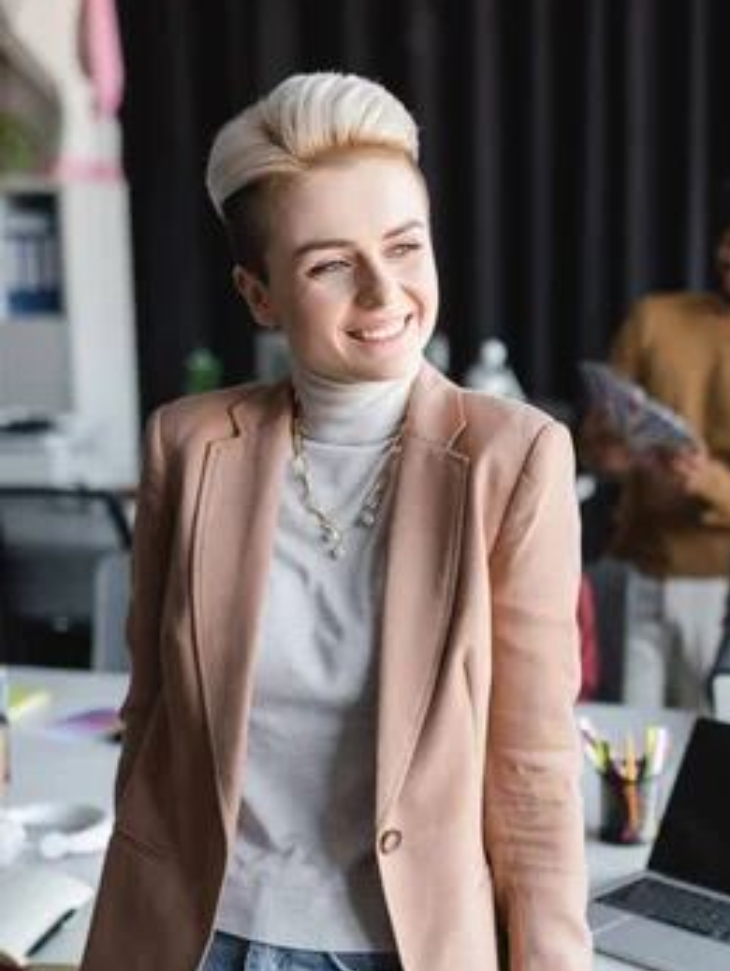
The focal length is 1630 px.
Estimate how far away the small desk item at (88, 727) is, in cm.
239.8
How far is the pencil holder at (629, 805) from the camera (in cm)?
193.3
